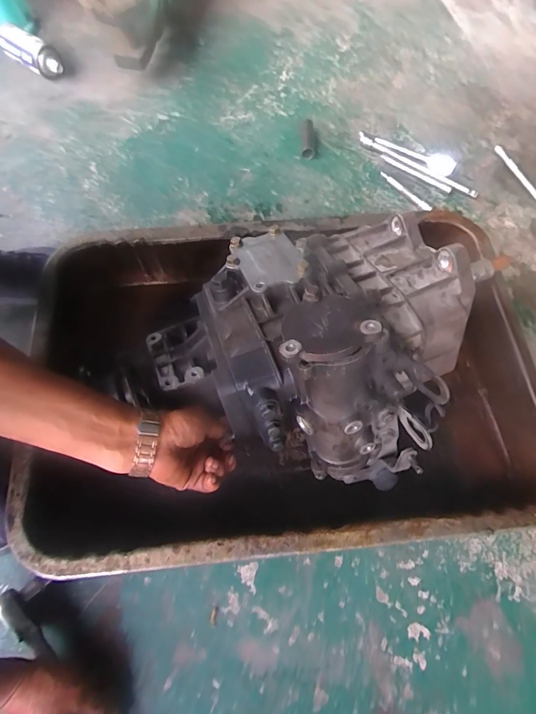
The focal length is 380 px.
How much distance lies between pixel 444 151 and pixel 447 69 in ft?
0.849

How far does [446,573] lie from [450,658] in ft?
0.284

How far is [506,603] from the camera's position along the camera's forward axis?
0.468m

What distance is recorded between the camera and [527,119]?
31.44 inches

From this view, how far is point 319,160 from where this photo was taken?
2.501ft

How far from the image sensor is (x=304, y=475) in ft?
1.722

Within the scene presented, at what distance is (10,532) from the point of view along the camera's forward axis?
396 mm

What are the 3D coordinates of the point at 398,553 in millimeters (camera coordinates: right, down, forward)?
(166, 251, 490)

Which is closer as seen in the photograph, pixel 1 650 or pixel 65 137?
pixel 1 650

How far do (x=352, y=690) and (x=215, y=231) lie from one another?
602mm

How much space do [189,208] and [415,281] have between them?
46.0 cm

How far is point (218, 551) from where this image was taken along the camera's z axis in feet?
1.304

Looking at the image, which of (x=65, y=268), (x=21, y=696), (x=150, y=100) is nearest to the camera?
(x=21, y=696)

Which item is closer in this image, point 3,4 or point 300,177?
point 300,177

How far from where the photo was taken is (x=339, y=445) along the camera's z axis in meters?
0.418

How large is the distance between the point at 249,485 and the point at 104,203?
1.891 feet

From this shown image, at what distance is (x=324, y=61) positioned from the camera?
0.873 metres

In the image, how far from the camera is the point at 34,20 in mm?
907

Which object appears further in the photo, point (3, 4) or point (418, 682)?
point (3, 4)

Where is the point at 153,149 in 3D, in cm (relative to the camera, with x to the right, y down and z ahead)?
(-23.0, -41.5, 76.7)

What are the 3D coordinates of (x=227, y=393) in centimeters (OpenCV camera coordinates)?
(-4.2, 3.8, 39.1)

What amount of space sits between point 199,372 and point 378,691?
1.359ft

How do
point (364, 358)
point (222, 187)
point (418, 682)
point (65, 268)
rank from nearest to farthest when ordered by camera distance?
point (364, 358), point (418, 682), point (65, 268), point (222, 187)
